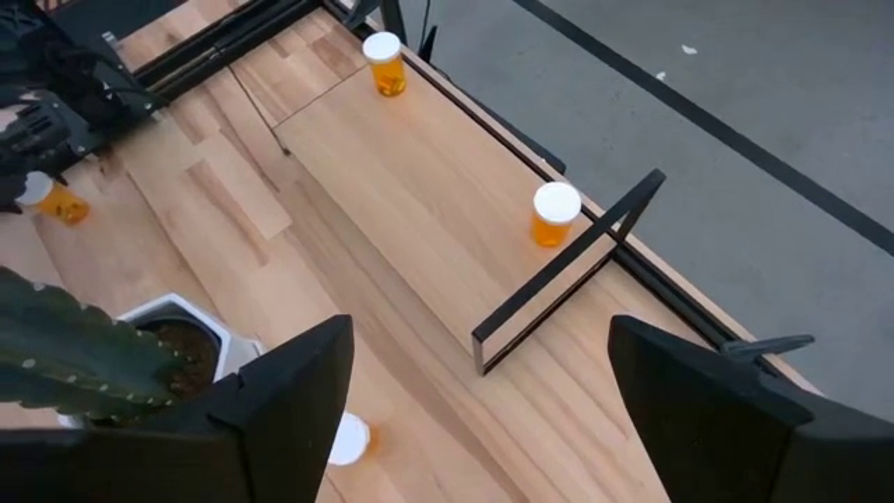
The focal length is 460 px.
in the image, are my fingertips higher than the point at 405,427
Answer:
Yes.
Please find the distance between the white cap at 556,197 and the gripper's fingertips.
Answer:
About 35.0 cm.
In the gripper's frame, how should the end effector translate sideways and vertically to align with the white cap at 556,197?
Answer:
Right 9.9 cm, down 4.6 cm.
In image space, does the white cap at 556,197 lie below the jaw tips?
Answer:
No.
